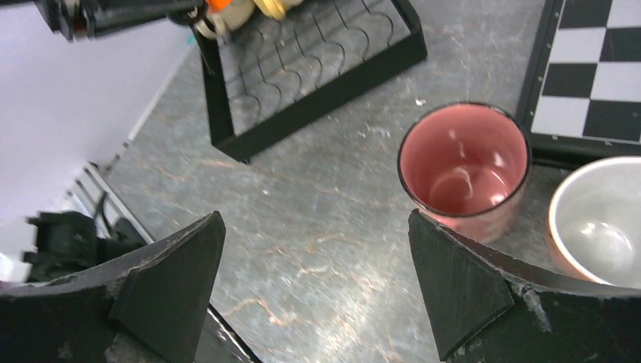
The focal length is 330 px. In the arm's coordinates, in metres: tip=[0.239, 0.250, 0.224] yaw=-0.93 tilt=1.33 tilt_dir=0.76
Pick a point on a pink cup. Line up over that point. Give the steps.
Pink cup: at (463, 153)
Spot straight below the gripper: (413, 276)
Error right in the picture ≈ 0.068 m
Error up in the picture ≈ 0.099 m
Picture right, in the arm's axes = (cos(yaw), sin(yaw)) = (cos(-0.93), sin(-0.93)) = (0.598, -0.802)
Picture up, in the arm's axes = (-sin(yaw), cos(yaw)) = (0.802, 0.598)
Move = error right × picture right + error up × picture up = 0.068 × (0.598, -0.802) + 0.099 × (0.802, 0.598) = (0.120, 0.005) m
Target = tip + move = (0.239, 0.250) + (0.120, 0.005) = (0.359, 0.255) m
Length of the move = √(0.120² + 0.005²) = 0.120 m
Lined up to begin with (within 0.02 m)? 0.120 ≥ 0.02, so no
